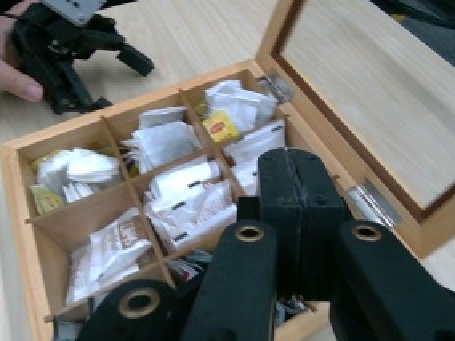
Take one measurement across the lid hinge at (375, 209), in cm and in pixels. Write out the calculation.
Real size: about 3.7 cm
Edges: (356, 186), (390, 226)
Size in pixels = sqrt((390 - 356)^2 + (226 - 186)^2) = 52 px
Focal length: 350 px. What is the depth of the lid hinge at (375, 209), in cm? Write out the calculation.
Distance from the camera = focal length * real size / size in pixels = 350 * 3.7 / 52 = 24.9 cm
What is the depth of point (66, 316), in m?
0.203
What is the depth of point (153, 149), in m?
0.270
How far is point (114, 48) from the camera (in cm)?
39.8
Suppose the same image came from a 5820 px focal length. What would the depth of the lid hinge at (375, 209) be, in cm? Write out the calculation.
Distance from the camera = focal length * real size / size in pixels = 5820 * 3.7 / 52 = 414.1 cm
